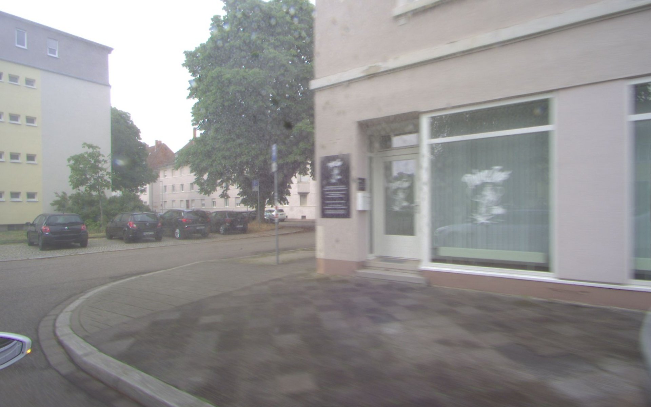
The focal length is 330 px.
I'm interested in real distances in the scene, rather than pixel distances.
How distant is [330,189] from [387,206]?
1.54 m

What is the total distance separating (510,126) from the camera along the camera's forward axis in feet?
17.8

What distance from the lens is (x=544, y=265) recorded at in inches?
203

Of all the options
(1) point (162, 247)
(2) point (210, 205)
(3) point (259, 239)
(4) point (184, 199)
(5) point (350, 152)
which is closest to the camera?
(5) point (350, 152)

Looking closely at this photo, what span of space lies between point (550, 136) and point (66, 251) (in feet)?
52.6

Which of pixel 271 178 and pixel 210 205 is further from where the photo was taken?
pixel 210 205

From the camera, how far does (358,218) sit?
6645 mm

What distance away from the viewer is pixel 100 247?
46.8ft

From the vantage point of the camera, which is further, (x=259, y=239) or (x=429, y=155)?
(x=259, y=239)

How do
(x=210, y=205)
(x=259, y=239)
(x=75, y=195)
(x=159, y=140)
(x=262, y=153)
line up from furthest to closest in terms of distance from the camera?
(x=159, y=140) → (x=210, y=205) → (x=75, y=195) → (x=262, y=153) → (x=259, y=239)

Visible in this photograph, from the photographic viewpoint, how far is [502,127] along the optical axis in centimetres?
549

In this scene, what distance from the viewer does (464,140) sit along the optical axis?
19.2 feet

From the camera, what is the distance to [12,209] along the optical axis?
24.5 m

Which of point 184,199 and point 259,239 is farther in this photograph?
point 184,199

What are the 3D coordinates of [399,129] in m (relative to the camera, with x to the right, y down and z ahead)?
(1.54, -1.60, 6.93)

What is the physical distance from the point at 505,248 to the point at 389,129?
3.23 m

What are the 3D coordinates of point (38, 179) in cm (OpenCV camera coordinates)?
(-2208, -219, 2561)

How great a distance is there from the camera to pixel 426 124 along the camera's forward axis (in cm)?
588

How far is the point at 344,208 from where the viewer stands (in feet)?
22.1

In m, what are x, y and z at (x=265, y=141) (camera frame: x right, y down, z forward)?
(-4.51, -4.89, 24.80)

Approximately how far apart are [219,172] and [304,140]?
292 inches

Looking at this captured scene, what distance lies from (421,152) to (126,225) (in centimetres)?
1533

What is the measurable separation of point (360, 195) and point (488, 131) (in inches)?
97.6
